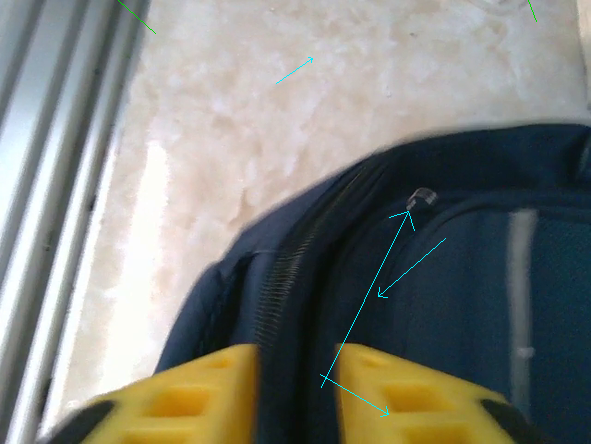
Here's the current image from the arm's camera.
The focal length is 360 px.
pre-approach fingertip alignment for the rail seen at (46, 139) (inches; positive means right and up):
(-6, 1)
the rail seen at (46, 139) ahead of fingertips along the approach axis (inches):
6
